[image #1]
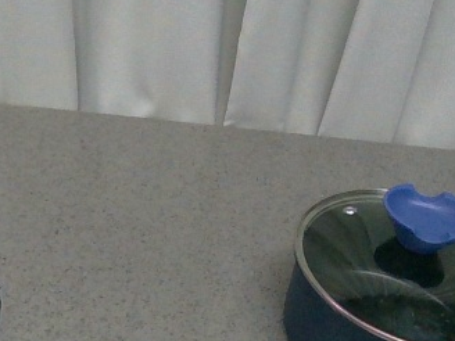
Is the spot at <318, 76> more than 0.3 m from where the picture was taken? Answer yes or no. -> Yes.
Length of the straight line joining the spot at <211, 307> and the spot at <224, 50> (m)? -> About 0.355 m.
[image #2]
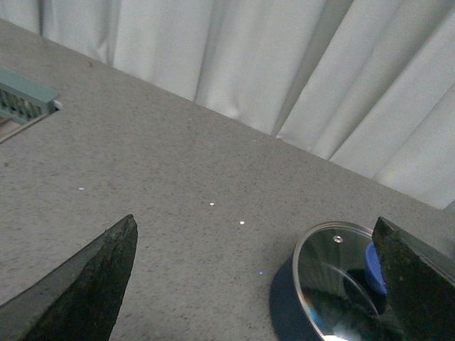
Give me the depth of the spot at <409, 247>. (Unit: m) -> About 0.082 m.
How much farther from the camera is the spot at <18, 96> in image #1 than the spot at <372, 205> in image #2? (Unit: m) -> 0.181 m.
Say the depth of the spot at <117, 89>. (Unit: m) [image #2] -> About 0.581 m.
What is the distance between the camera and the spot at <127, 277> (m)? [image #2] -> About 0.092 m.
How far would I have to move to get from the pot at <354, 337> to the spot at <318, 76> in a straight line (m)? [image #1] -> About 0.421 m.
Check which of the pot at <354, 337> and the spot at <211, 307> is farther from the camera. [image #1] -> The spot at <211, 307>.
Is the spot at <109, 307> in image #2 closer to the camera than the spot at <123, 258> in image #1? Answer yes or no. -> Yes.
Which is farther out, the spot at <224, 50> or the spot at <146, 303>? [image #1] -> The spot at <224, 50>.
